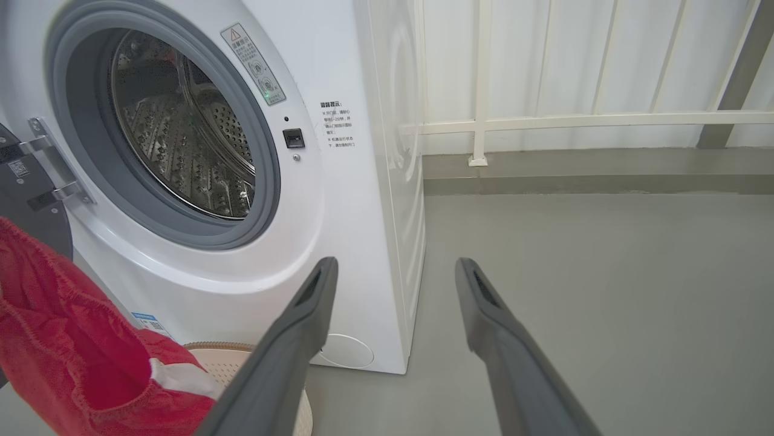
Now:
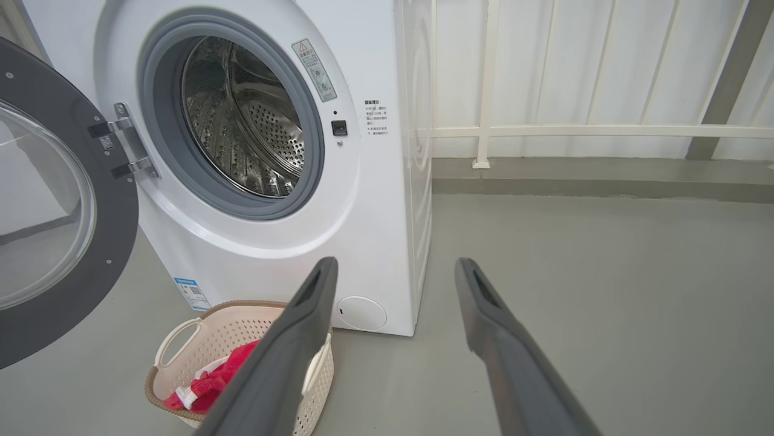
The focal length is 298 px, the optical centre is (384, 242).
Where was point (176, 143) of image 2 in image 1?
[110, 161]
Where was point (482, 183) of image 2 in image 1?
[480, 182]
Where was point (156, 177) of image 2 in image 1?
[90, 203]
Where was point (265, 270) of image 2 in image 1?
[227, 306]
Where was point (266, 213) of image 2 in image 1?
[222, 242]
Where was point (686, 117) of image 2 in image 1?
[699, 103]
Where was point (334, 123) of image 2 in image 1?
[286, 133]
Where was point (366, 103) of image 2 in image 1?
[323, 106]
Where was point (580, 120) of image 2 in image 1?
[584, 110]
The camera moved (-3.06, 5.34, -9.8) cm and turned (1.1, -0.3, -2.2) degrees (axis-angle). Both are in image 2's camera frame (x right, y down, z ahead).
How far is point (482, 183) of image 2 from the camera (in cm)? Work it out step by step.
Match in image 1: (480, 182)
Lens distortion: small
Without the rotation = (480, 182) rotated by (-1.1, 0.3, 2.2) degrees = (484, 192)
Disparity in y = 192 − 183 = 9 px, too small to triangulate
Depth by eye ≈ 121.3 cm
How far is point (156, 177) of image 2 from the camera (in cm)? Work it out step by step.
Match in image 1: (90, 203)
Lens distortion: too large to triangulate
Depth by eye ≈ 57.7 cm
